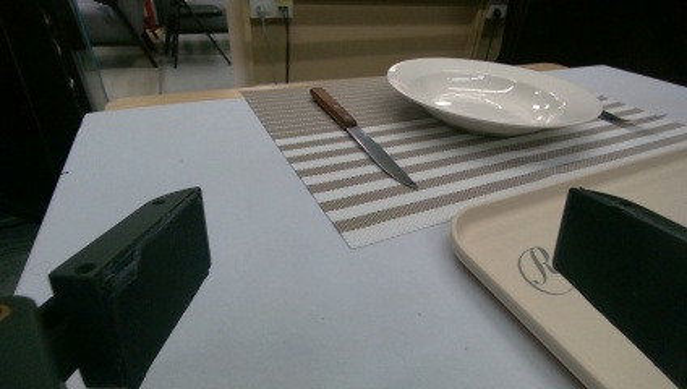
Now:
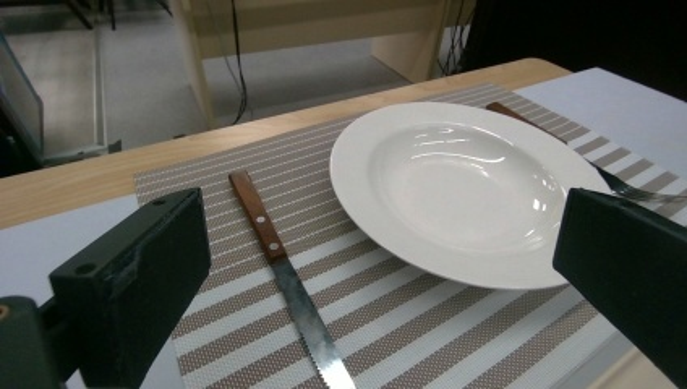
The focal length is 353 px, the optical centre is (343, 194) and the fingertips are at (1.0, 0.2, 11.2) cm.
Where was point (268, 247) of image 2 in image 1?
[343, 118]
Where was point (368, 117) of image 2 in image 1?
[409, 62]
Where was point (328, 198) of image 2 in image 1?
[384, 108]
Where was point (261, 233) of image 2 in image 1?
[337, 112]
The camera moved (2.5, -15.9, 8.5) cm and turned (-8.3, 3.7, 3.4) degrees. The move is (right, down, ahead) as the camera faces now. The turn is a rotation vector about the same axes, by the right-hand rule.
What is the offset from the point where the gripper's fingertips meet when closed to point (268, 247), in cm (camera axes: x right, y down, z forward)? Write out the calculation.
Same point in image 1: (343, 118)
Lens distortion: small
Without the rotation = (343, 118) rotated by (8.3, -3.7, -3.4) degrees = (313, 63)
Parallax in y = 63 - 247 = -184 px
Pixels from centre = 63 - 194 = -131 px
Depth = (focal length * move down - pixels from centre * move ahead) / parallax = (353 * (-15.9) - (-131) * 8.5) / (-184) = (-5612.7 - (-1113.5)) / (-184) = -4499.2 / (-184) = 24.5 cm
Right of the camera = (x - centre x) * depth / focal length = (268 - 343) * 24.5 / 353 = -5.2 cm
Down from the camera = (y - centre y) * depth / focal length = (247 - 194) * 24.5 / 353 = 3.7 cm
From the fingertips = (right, down, depth) - fingertips = (-5.2, 3.7, 24.5) - (1.0, 0.2, 11.2) = (-6.2, 3.5, 13.3) cm
Between the fingers? no
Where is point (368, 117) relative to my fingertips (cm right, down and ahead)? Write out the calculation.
Same point in image 1: (409, 62)
Lens distortion: small
Without the rotation = (409, 62) rotated by (8.3, -3.7, -3.4) degrees = (379, -2)
Parallax in y = -2 - 117 = -119 px
Pixels from centre = -2 - 194 = -196 px
Depth = (focal length * move down - pixels from centre * move ahead) / parallax = (353 * (-15.9) - (-196) * 8.5) / (-119) = (-5612.7 - (-1666)) / (-119) = -3946.7 / (-119) = 33.2 cm
Right of the camera = (x - centre x) * depth / focal length = (368 - 343) * 33.2 / 353 = 2.4 cm
Down from the camera = (y - centre y) * depth / focal length = (117 - 194) * 33.2 / 353 = -7.2 cm
From the fingertips = (right, down, depth) - fingertips = (2.4, -7.2, 33.2) - (1.0, 0.2, 11.2) = (1.4, -7.4, 22.0) cm
Between the fingers? no
